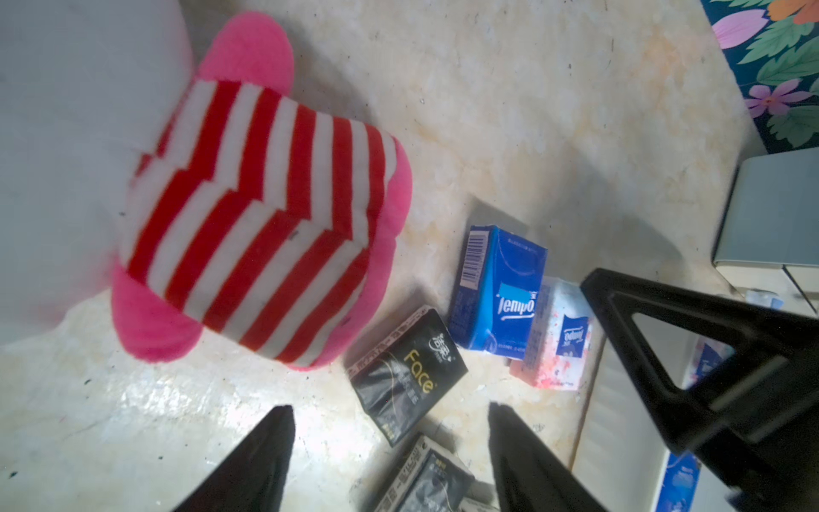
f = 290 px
How much left-right adjustment before the fingers are lined up with the blue packet @ [504, 262] (cm)? No need to be exact.
7 right
How much left-right adjustment before the fingers are lined up with the black packet @ [413, 367] (cm)? No need to be exact.
1 right
Can you tell how far the blue packet @ [504, 262] is from the camera (cm)? No need to be exact. Digits only.
18
